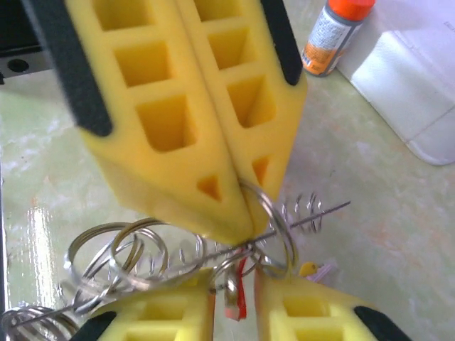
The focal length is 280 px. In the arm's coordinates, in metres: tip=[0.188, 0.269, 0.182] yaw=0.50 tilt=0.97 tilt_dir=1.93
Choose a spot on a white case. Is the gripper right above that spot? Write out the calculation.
White case: pixel (416, 85)
Where the gripper would land: (234, 279)
Offset right in the picture ≈ 0.245 m
Offset up in the picture ≈ 0.234 m
Picture right, in the arm's axes = (cos(yaw), sin(yaw)) = (cos(0.50), sin(0.50)) = (0.878, 0.479)
Picture up, in the arm's axes = (-sin(yaw), cos(yaw)) = (-0.479, 0.878)
Move = offset right * picture right + offset up * picture up = 0.245 * (0.878, 0.479) + 0.234 * (-0.479, 0.878) = (0.103, 0.323) m
New position = tip + move = (0.188, 0.269) + (0.103, 0.323) = (0.291, 0.592) m
Distance to move = sqrt(0.103^2 + 0.323^2) = 0.339 m
Lined up (within 0.02 m)? 0.339 >= 0.02, so no
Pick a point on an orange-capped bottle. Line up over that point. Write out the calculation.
Orange-capped bottle: pixel (334, 32)
Where the gripper would land: (234, 279)
Offset right in the picture ≈ 0.151 m
Offset up in the picture ≈ 0.303 m
Picture right, in the arm's axes = (cos(yaw), sin(yaw)) = (cos(0.50), sin(0.50)) = (0.878, 0.479)
Picture up, in the arm's axes = (-sin(yaw), cos(yaw)) = (-0.479, 0.878)
Move = offset right * picture right + offset up * picture up = 0.151 * (0.878, 0.479) + 0.303 * (-0.479, 0.878) = (-0.013, 0.338) m
New position = tip + move = (0.188, 0.269) + (-0.013, 0.338) = (0.175, 0.607) m
Distance to move = sqrt((-0.013)^2 + 0.338^2) = 0.338 m
Lined up already (within 0.02 m)? 0.338 >= 0.02, so no
